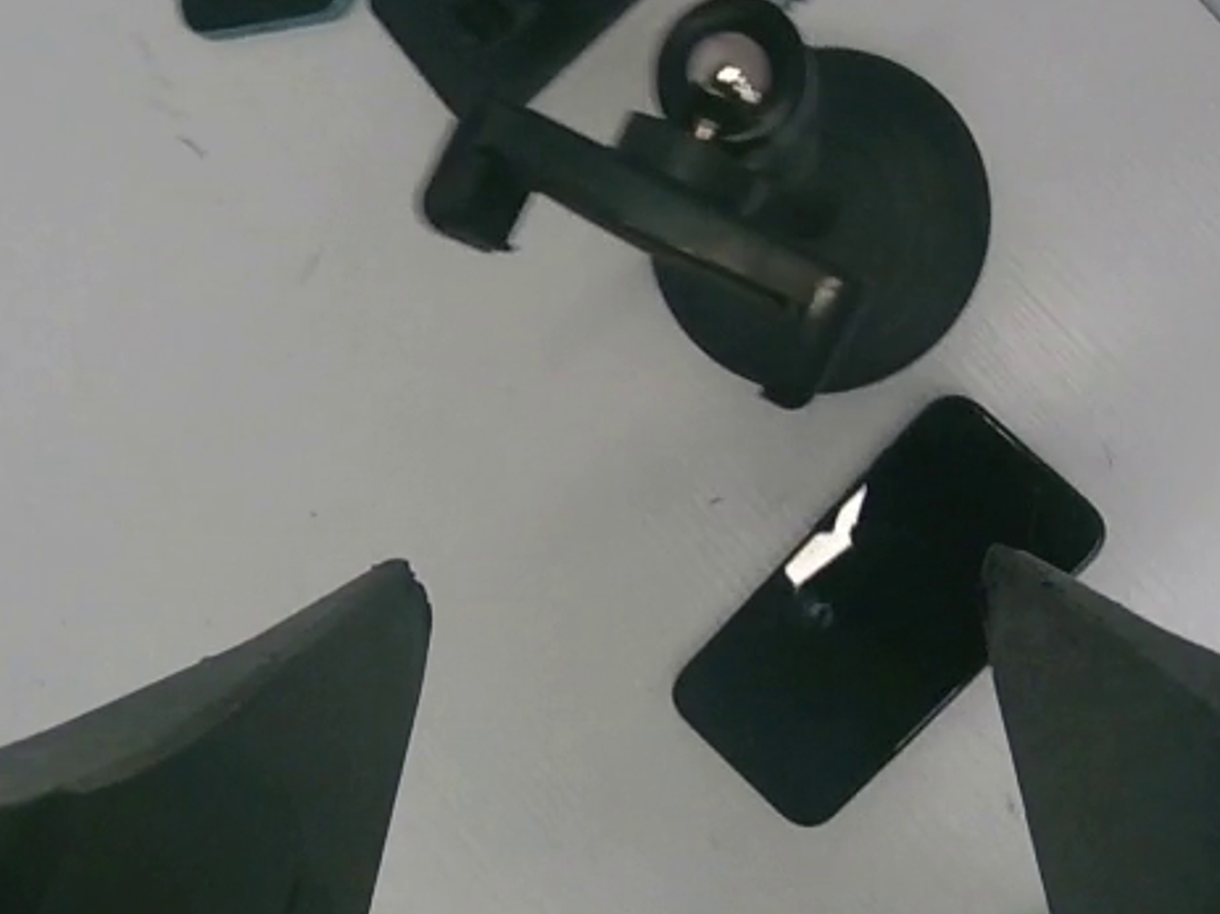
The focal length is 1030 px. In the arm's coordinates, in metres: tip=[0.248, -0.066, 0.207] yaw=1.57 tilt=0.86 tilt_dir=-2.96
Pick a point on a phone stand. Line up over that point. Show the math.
Phone stand: at (852, 169)
Going straight down, the gripper lands at: (829, 476)
Error right in the picture ≈ 0.009 m
Error up in the picture ≈ 0.097 m
Picture right, in the arm's axes = (cos(yaw), sin(yaw)) = (cos(1.57), sin(1.57)) = (0.001, 1.000)
Picture up, in the arm's axes = (-sin(yaw), cos(yaw)) = (-1.000, 0.001)
Move = error right × picture right + error up × picture up = 0.009 × (0.001, 1.000) + 0.097 × (-1.000, 0.001) = (-0.097, 0.009) m
New position = tip + move = (0.248, -0.066) + (-0.097, 0.009) = (0.151, -0.057) m
Distance to move = √((-0.097)² + 0.009²) = 0.097 m
Already lined up (within 0.02 m)? 0.097 ≥ 0.02, so no
